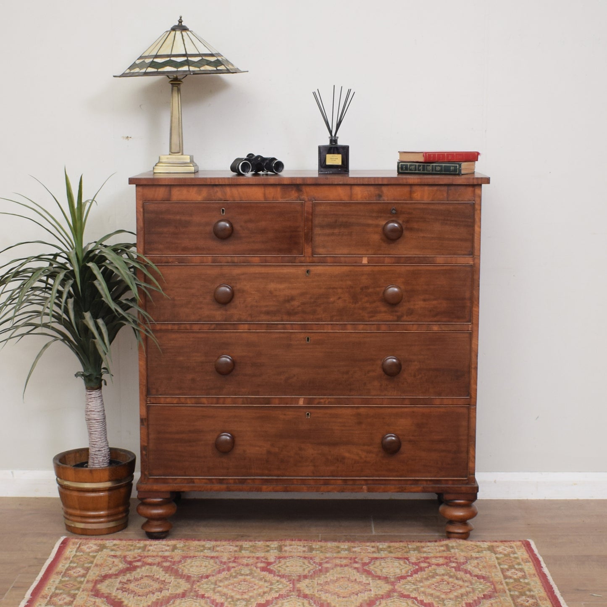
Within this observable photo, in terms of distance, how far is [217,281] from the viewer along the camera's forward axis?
2.28 metres

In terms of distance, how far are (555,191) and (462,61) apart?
1.84ft

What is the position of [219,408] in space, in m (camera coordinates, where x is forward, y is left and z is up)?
(2.33, 0.26, -0.33)

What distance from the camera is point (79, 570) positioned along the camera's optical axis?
2.18 m

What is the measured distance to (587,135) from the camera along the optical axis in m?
2.62

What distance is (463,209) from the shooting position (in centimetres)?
223

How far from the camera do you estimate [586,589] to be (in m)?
2.10

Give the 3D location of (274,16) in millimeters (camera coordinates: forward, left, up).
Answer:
(2572, 100, 991)

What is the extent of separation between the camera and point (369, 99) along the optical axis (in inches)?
103

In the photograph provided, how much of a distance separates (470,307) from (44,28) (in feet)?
5.72

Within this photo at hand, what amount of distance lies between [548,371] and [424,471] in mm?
709

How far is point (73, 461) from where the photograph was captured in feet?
8.50

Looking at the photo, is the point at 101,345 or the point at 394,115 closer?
the point at 101,345

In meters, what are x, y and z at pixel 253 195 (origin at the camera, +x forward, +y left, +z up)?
(2.23, 0.15, 0.32)

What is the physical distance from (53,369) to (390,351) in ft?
4.22

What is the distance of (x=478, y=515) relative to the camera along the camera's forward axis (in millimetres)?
2602

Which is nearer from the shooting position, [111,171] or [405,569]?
[405,569]

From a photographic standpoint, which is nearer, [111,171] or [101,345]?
[101,345]

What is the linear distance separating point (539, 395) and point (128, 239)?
160 cm

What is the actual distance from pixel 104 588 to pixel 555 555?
1.35m

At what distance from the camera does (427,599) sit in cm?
204
